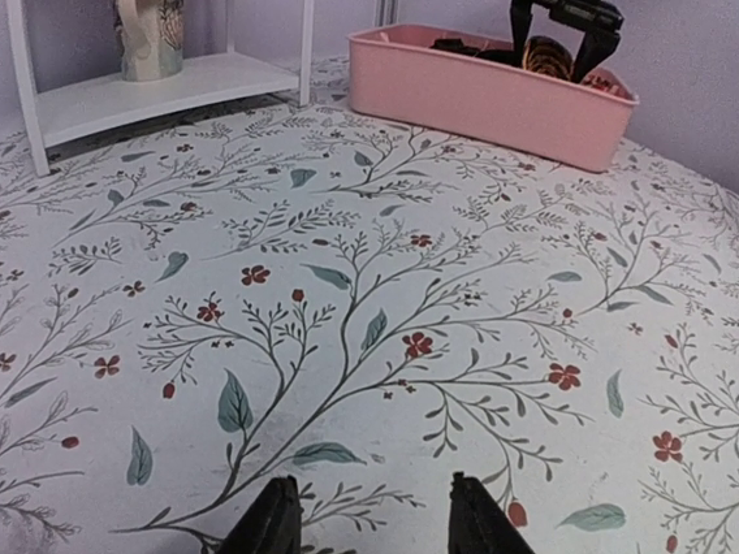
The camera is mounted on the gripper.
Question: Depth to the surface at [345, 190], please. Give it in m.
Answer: 0.319 m

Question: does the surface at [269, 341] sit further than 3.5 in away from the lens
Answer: yes

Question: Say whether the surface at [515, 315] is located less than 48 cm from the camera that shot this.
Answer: yes

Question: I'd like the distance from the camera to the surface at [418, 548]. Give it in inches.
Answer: 5.2 in

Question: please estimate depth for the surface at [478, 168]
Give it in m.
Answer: 0.372 m

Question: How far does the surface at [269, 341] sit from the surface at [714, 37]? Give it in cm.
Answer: 66.2 cm

